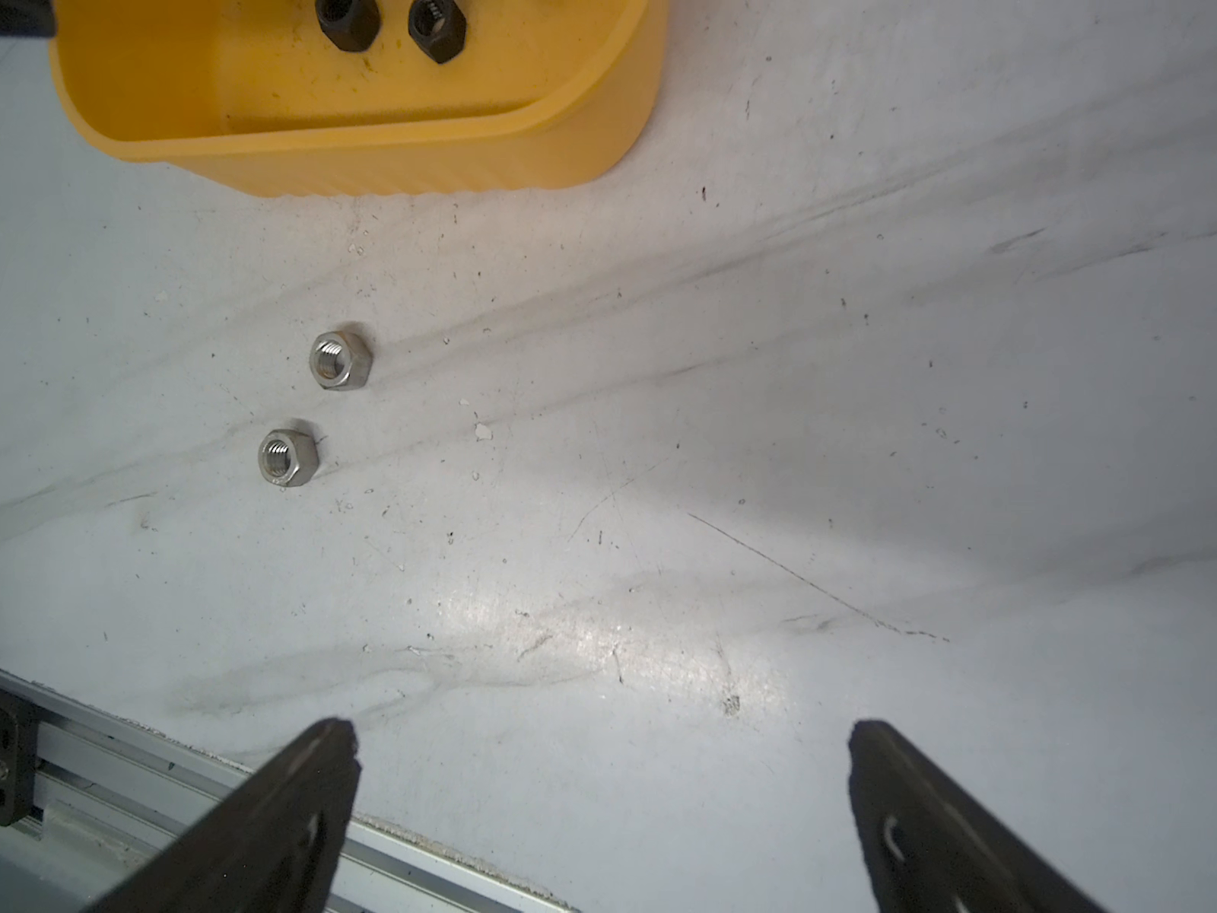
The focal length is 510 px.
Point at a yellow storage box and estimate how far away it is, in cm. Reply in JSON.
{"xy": [218, 87], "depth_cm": 25.2}
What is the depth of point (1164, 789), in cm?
16.5
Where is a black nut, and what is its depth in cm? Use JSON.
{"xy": [355, 33], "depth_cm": 22.6}
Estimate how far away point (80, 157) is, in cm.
29.0
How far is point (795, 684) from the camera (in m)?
0.194
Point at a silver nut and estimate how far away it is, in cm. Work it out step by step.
Position in the image: (340, 359)
Opposite edges: (309, 360), (371, 360)
Span in the image = 371 - 309 = 62 px
True span: about 2.8 cm
Distance = focal length * true span / span in the image = 510 * 2.8 / 62 = 23.0 cm
